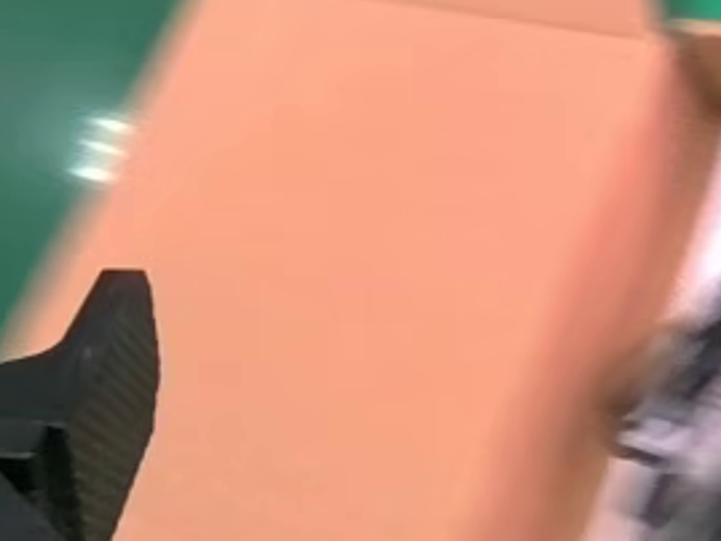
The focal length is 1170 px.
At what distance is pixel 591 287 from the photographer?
1.330ft

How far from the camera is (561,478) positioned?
408mm

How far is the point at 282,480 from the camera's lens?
1.395ft

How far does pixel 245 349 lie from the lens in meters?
0.459

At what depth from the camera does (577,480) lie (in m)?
0.413

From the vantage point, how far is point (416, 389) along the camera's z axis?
16.30 inches

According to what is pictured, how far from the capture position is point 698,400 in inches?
15.90

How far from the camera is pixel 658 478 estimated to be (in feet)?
1.321

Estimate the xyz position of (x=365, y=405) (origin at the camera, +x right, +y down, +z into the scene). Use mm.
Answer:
(3, 48, 421)

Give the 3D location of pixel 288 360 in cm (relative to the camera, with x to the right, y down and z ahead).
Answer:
(-2.6, 3.4, 44.7)

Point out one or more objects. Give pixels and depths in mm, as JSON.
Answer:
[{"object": "raised flap lid", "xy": [395, 312], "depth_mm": 431}]
